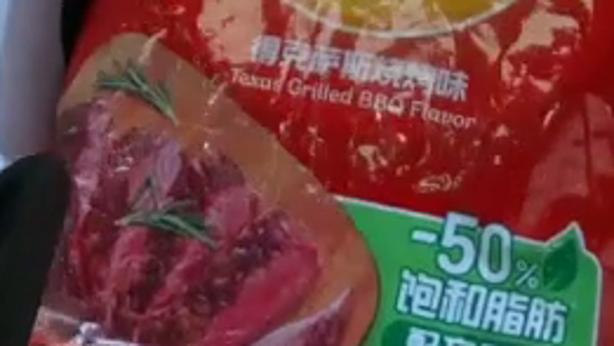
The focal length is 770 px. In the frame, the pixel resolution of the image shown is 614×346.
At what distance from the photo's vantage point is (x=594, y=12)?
178 mm

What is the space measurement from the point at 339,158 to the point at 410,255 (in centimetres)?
2.7

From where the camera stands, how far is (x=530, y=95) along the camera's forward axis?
17.5 centimetres

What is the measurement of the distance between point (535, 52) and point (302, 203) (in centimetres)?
6.4

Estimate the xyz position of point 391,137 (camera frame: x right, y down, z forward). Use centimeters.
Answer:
(2.0, -0.8, 17.4)

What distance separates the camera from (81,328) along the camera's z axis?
169 millimetres

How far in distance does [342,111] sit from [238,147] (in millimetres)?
25

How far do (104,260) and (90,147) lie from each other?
2.6cm

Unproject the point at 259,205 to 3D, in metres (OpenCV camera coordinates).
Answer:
(-0.010, 0.008, 0.171)

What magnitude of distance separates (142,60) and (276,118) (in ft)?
0.115

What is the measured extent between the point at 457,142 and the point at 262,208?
47mm

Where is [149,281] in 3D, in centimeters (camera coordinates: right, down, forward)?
(-3.4, 2.4, 16.8)

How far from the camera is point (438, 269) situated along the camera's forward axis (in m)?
0.168

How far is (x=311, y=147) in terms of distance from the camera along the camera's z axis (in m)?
0.174

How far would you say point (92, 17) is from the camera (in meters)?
0.191

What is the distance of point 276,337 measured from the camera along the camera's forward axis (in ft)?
0.542

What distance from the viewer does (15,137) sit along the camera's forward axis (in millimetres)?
189

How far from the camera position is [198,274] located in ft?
0.550
